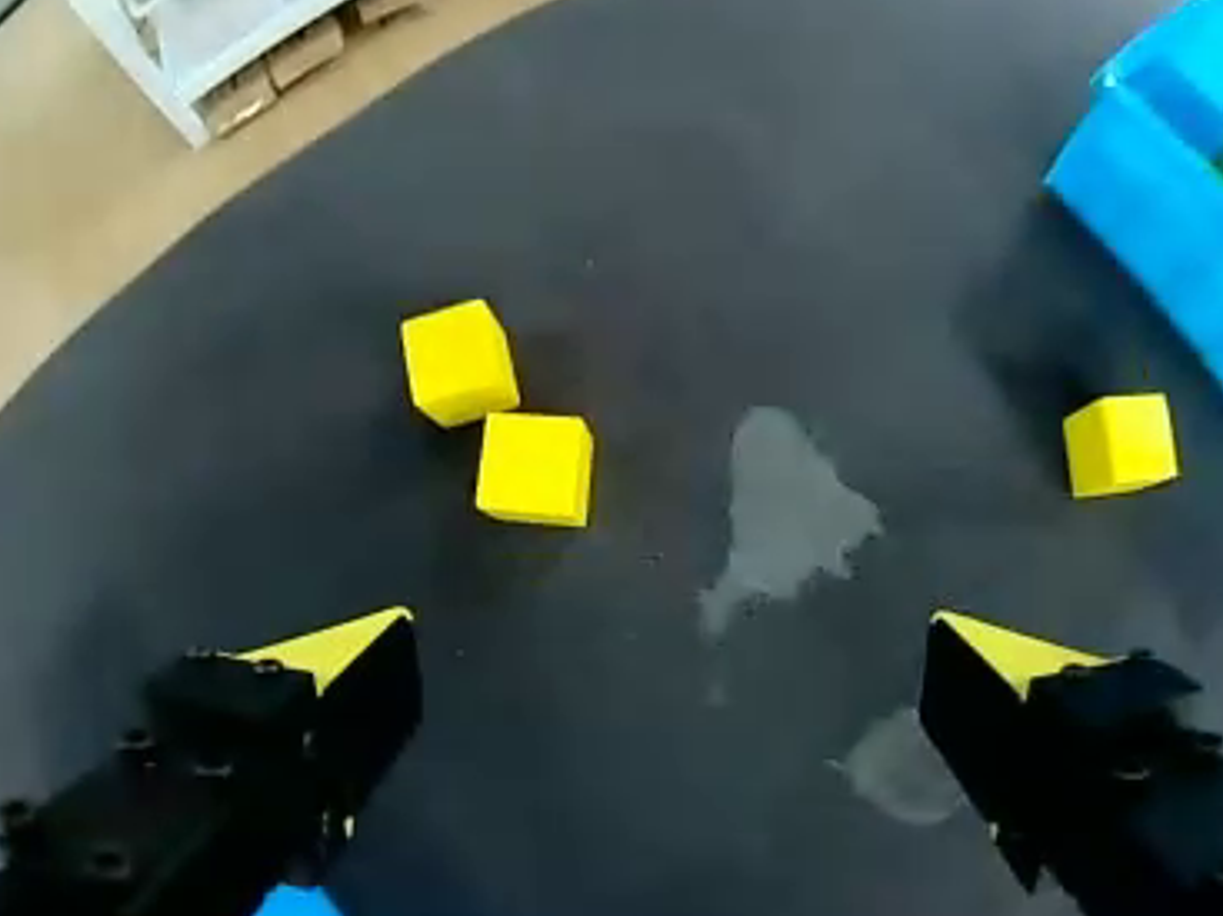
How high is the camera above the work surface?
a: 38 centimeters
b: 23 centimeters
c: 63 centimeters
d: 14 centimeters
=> b
